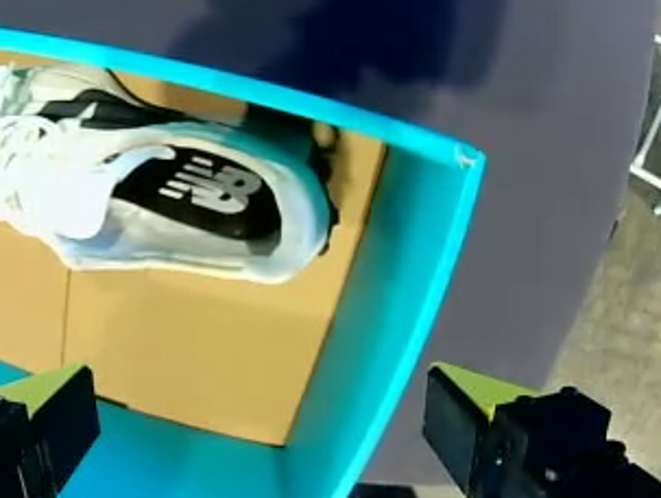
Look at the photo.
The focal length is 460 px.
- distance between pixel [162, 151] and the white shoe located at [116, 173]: 1.2 in
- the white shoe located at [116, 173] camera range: 7.3 in
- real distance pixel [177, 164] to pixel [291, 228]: 3.9 in
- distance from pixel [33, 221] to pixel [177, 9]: 7.0 in
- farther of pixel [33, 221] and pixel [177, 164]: Pixel [177, 164]
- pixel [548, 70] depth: 12.7 in
